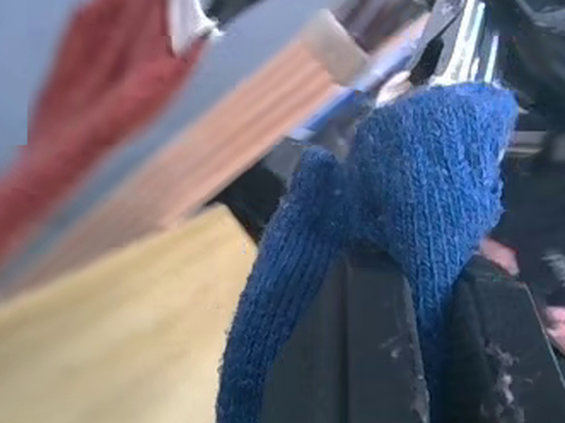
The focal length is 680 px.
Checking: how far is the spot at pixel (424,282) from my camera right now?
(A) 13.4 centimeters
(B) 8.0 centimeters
(B)

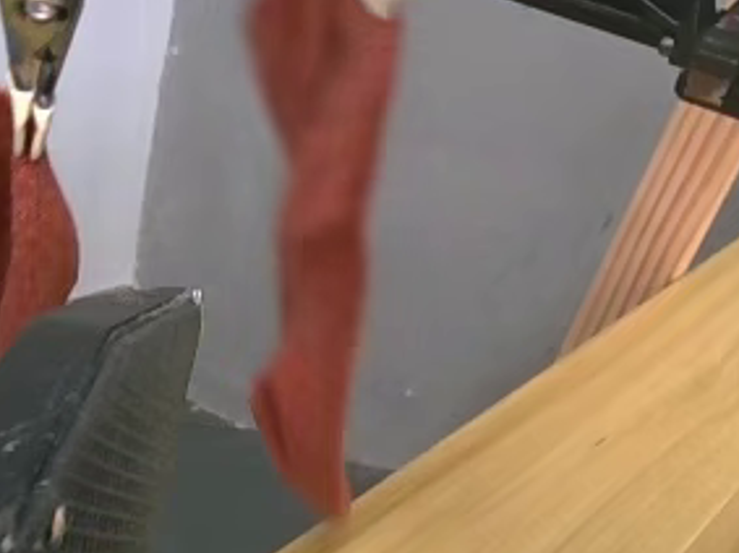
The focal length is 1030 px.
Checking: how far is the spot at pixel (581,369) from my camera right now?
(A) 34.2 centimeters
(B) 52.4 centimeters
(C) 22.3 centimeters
(B)

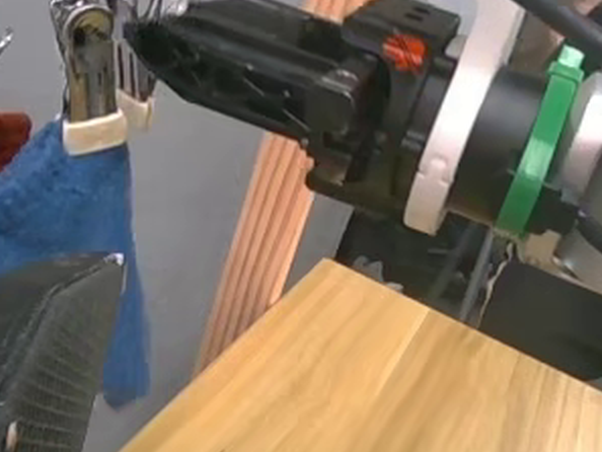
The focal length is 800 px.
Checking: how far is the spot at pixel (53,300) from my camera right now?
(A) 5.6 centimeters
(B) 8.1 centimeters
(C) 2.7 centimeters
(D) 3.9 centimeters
(B)

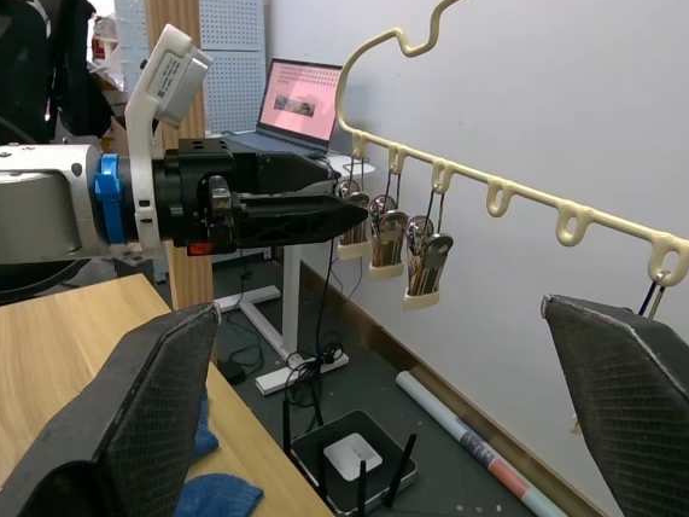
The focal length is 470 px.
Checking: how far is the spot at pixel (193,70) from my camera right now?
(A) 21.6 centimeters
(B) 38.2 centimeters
(A)

